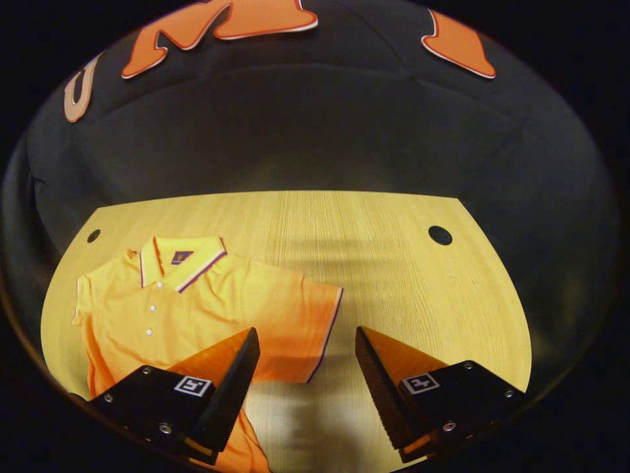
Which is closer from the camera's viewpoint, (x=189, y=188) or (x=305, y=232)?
(x=305, y=232)

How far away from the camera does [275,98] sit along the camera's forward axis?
10.26 inches

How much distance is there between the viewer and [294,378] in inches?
7.15

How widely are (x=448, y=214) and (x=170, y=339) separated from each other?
1.825 feet

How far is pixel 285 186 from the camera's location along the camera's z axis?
43.2 centimetres

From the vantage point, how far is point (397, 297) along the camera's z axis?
0.258 metres

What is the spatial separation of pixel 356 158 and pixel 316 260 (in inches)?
8.98

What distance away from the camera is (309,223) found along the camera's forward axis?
37.0 centimetres

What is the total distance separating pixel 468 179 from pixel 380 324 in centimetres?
41.8

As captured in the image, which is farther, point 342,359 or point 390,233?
point 390,233

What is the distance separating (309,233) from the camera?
35.1cm

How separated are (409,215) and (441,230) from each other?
7.4 cm

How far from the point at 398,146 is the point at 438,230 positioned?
19.2cm

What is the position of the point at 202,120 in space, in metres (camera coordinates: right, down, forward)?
(-0.193, -0.235, 0.279)

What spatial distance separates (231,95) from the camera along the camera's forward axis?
247 mm

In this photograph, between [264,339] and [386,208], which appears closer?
[264,339]

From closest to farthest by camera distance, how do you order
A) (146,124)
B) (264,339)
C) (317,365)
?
(317,365), (264,339), (146,124)

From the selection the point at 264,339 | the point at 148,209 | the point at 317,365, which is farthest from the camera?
the point at 148,209

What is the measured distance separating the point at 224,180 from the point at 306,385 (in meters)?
0.438

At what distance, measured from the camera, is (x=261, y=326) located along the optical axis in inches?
9.03

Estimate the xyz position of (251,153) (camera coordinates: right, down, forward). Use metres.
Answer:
(-0.116, -0.177, 0.354)

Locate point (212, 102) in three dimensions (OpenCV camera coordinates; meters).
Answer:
(-0.164, -0.256, 0.251)

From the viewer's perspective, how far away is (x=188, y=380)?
59 mm
